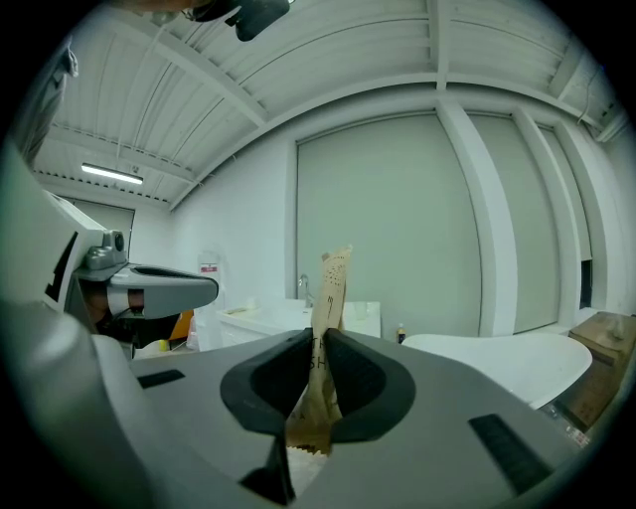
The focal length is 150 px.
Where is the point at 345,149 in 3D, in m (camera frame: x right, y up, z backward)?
(0.258, 1.065, -1.352)

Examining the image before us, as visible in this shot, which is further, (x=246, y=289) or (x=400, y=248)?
(x=246, y=289)

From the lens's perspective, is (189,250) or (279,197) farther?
(189,250)

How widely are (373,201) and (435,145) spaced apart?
2.811ft

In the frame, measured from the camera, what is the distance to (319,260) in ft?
4.36

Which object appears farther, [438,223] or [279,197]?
[279,197]

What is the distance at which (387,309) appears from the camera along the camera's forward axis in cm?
106.7

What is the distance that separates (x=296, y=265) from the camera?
1416 mm

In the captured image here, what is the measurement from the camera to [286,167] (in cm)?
140.8

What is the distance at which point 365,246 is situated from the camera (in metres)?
1.19

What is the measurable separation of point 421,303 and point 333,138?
5.953ft

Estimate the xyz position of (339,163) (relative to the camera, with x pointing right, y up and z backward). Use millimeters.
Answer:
(191, 894, -1357)

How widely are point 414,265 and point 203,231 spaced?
2.76 meters

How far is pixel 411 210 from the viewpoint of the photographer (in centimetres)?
106.8

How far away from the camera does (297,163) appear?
1.56 meters

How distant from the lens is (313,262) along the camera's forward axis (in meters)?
1.35

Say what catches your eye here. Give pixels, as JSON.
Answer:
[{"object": "tube", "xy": [330, 288]}]

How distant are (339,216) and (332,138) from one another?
37.43 inches
